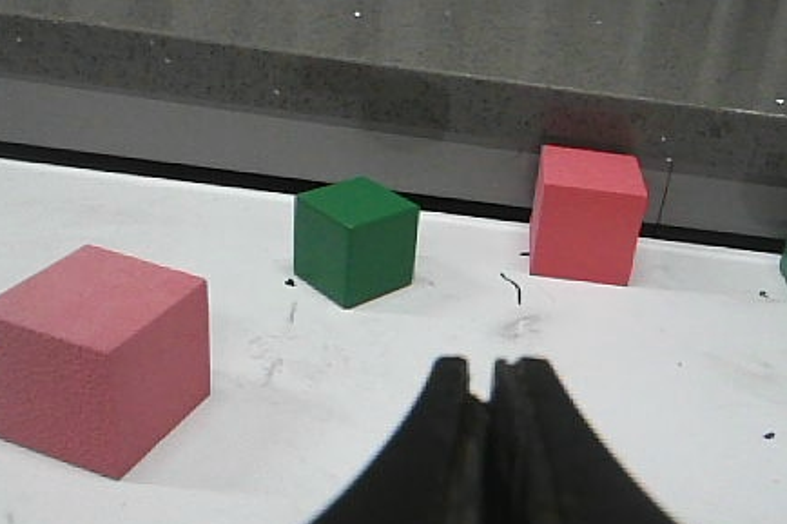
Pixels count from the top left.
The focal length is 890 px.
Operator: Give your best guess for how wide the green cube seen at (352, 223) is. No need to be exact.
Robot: My estimate is 65 mm.
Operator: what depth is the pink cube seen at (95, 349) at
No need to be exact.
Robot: I'd say 316 mm.
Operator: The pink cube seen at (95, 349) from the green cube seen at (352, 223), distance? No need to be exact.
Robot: Estimated: 155 mm.
